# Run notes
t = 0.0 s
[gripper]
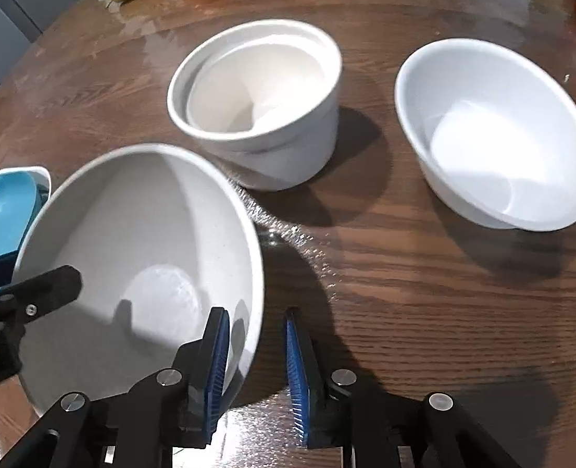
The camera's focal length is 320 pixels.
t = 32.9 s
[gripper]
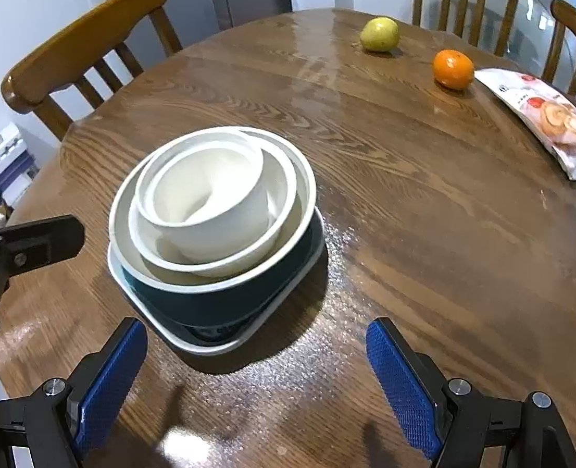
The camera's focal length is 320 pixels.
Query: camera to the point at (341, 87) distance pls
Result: 38.2 cm
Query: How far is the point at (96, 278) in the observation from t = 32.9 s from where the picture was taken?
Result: 25.2 cm
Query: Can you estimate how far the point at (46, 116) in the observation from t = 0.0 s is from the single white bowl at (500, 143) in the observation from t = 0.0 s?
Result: 42.4 cm
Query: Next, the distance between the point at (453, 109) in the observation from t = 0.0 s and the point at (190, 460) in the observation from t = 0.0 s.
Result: 25.1 cm
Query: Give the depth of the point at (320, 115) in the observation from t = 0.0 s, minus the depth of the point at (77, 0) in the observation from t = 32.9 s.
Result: -95.5 cm
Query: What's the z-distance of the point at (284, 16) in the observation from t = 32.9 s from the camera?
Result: 55.3 cm
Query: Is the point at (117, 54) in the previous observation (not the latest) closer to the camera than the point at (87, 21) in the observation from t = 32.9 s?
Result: yes
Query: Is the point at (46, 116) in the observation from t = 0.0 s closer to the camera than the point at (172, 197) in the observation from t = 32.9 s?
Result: no
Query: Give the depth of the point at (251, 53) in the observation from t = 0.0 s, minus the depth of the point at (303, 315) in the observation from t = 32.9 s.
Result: -6.9 cm
